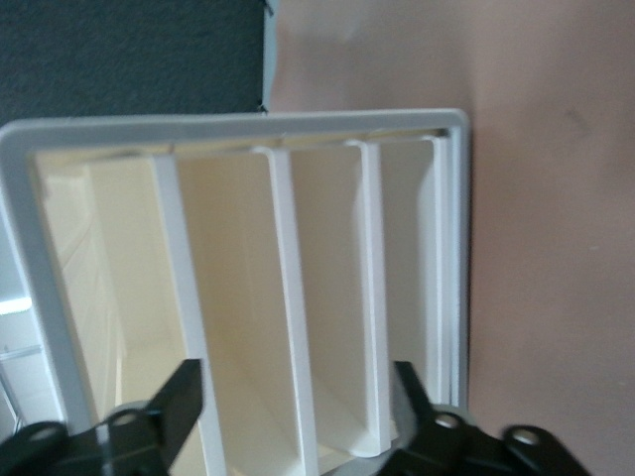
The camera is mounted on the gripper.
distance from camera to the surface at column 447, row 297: 319 millimetres
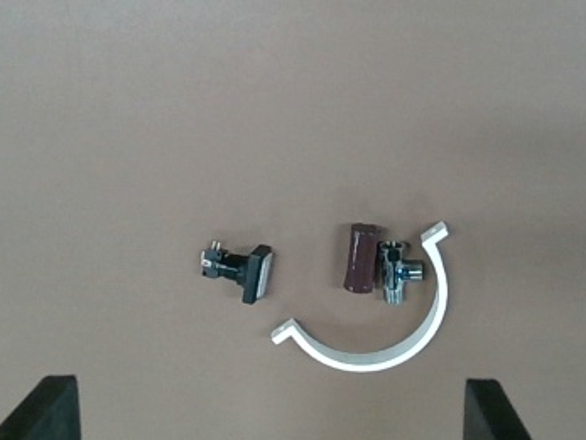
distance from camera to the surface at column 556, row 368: 653 millimetres
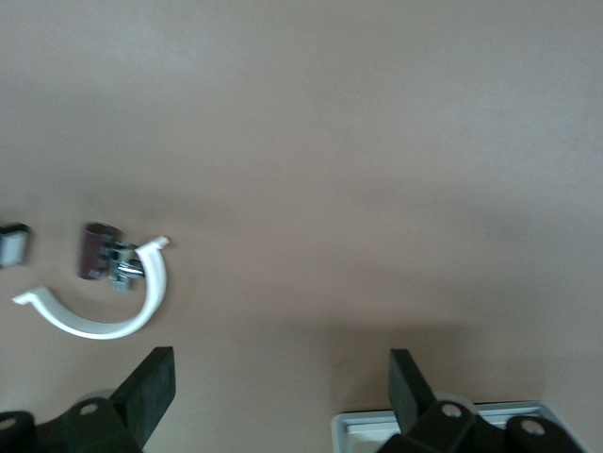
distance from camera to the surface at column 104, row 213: 419 millimetres
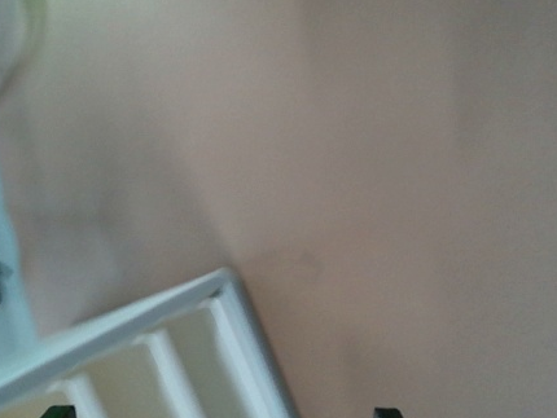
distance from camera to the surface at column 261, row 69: 358 millimetres
